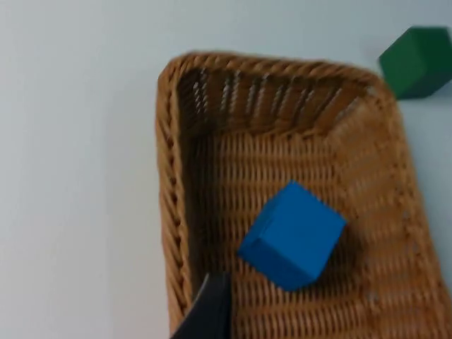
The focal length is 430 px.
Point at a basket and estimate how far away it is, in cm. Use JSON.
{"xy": [177, 212], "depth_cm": 28.1}
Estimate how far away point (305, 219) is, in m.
0.306
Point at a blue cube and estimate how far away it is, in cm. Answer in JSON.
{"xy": [293, 235], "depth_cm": 29.9}
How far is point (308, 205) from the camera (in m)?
0.310
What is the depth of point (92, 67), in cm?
36.5
